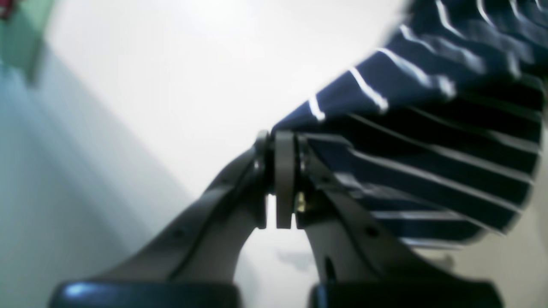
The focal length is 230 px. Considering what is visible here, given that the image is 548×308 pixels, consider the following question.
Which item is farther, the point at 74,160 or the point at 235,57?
the point at 74,160

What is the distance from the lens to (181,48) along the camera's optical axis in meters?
0.324

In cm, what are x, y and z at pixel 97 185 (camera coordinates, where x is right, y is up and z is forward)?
(-34.2, -5.4, 43.6)

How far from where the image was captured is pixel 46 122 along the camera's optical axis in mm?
500

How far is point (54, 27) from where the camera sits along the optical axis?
0.462 meters

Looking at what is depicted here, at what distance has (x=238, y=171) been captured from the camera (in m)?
0.090

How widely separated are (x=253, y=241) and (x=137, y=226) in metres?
0.233

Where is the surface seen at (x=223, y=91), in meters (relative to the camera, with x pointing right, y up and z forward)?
(-0.071, 0.084, 0.302)

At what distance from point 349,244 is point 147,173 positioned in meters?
0.395

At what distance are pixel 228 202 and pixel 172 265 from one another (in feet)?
0.086

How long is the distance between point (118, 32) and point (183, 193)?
0.286m

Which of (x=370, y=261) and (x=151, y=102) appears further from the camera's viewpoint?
(x=151, y=102)

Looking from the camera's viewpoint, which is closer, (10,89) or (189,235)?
(189,235)

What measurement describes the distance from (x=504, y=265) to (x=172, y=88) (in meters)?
0.425

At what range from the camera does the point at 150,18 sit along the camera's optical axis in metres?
0.344

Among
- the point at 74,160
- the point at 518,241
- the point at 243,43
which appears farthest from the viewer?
the point at 74,160

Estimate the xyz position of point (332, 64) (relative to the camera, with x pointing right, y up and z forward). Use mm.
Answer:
(56, 96, 243)

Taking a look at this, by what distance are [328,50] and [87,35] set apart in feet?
1.461

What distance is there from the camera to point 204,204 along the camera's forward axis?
7.2 centimetres

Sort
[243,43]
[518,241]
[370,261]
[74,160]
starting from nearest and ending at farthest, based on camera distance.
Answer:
[370,261] < [518,241] < [243,43] < [74,160]

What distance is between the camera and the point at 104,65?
40.0 centimetres

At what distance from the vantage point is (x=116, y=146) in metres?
0.405

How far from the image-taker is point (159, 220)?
14.98 inches
